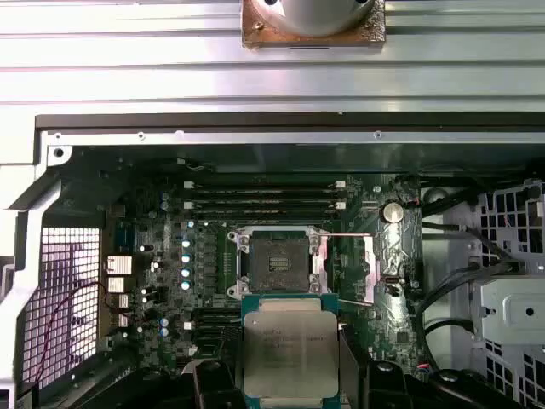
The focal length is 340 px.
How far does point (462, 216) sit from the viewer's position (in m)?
0.35

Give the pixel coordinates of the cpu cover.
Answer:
(369,268)

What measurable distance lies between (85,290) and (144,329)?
0.08 m

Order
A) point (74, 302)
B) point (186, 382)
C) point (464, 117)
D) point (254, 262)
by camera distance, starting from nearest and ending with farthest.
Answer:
point (186, 382) → point (464, 117) → point (74, 302) → point (254, 262)

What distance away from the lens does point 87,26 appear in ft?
1.22

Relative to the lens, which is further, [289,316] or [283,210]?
[283,210]

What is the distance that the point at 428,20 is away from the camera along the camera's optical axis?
368 millimetres

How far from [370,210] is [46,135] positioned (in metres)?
0.28

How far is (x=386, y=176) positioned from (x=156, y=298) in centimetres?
25.9

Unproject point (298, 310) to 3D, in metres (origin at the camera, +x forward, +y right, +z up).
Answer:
(0.153, 0.013, -0.046)

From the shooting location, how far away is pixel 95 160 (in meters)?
0.24

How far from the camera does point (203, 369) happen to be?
4.24 inches

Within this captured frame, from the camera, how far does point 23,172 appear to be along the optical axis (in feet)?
0.65

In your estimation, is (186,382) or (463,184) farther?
(463,184)

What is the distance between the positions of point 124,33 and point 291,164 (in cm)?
24.7

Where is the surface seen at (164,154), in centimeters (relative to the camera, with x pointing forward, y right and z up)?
(27.8, -8.7, 4.4)

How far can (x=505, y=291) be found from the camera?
0.825 feet

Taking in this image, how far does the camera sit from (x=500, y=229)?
311 mm
